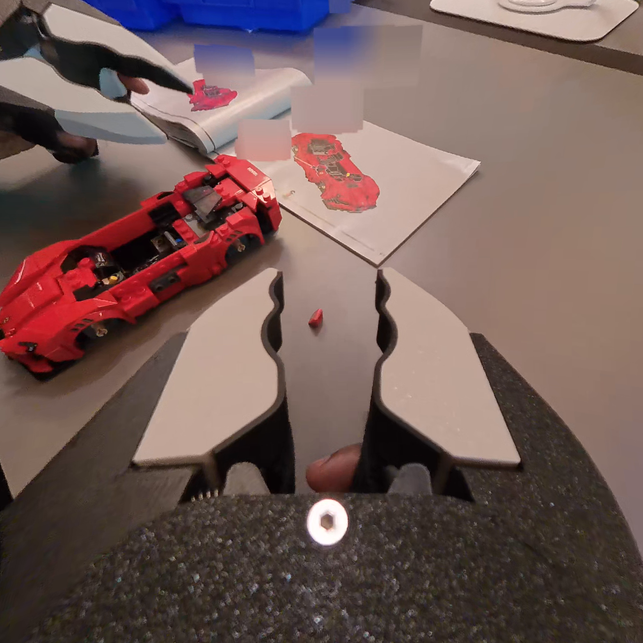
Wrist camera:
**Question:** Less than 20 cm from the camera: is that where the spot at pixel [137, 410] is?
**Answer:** Yes

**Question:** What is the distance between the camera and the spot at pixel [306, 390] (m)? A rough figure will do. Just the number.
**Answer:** 0.17

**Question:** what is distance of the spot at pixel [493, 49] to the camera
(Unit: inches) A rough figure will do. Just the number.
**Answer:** 13

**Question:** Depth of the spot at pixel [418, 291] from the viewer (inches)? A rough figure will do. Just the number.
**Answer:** 4

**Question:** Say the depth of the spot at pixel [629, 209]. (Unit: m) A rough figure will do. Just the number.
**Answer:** 0.21

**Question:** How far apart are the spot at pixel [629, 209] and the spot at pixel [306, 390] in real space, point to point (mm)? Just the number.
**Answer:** 243

